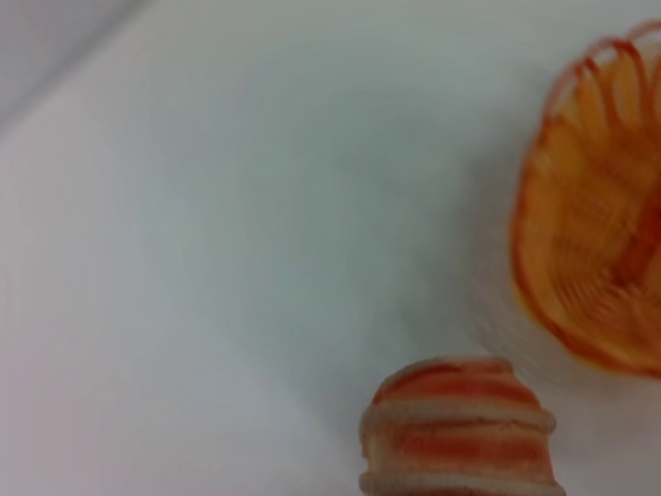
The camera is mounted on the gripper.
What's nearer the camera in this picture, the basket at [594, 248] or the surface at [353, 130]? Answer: basket at [594, 248]
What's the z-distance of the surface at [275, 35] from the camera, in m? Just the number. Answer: 0.370
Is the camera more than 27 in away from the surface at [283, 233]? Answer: No.
